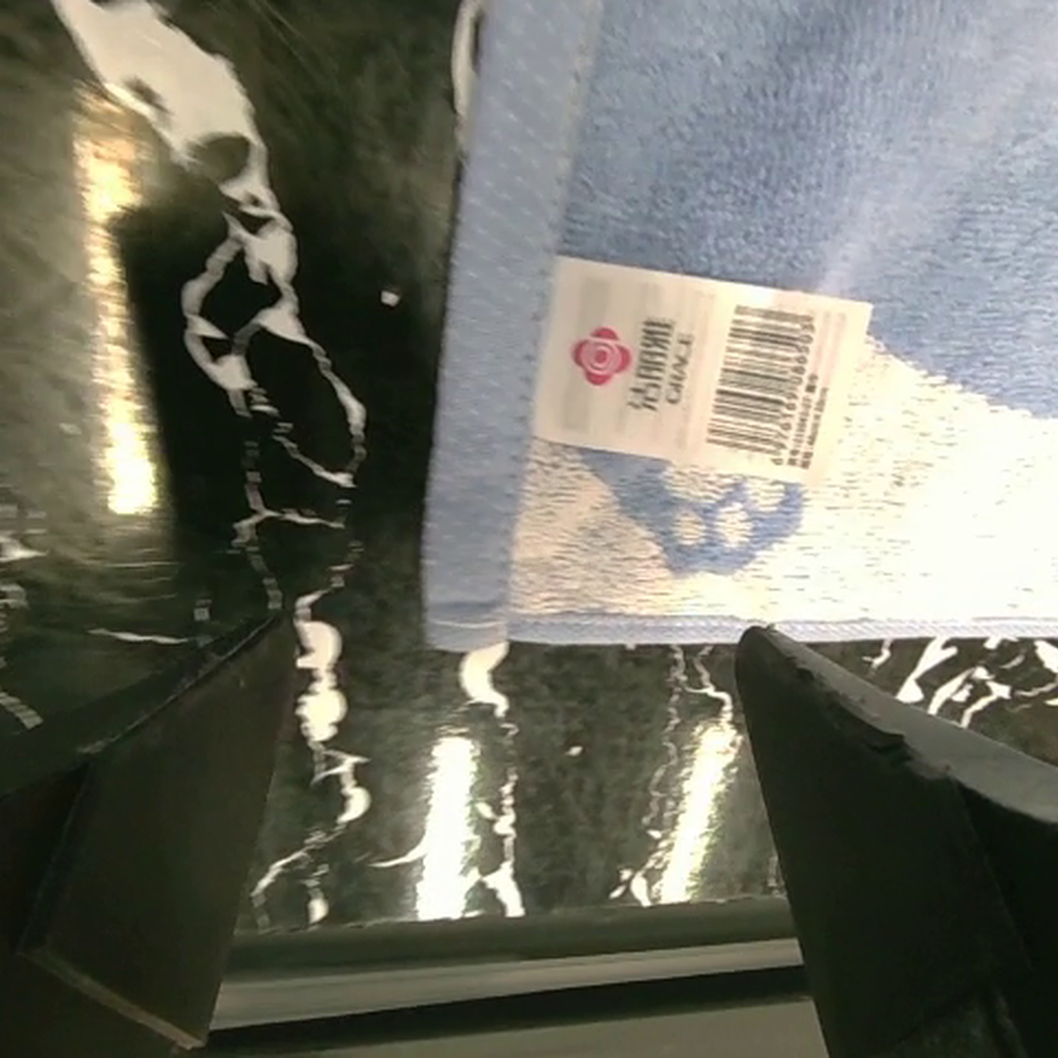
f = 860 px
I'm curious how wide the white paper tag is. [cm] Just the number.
3.4
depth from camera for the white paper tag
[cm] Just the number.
15.7
